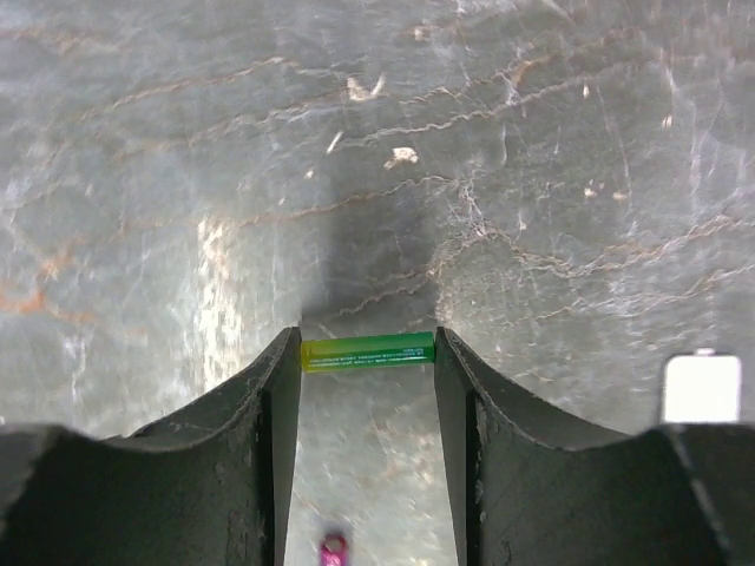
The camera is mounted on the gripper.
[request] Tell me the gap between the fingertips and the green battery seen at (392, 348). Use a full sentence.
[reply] The gap between the jaw tips and the green battery seen at (392, 348) is about 1.0 centimetres.
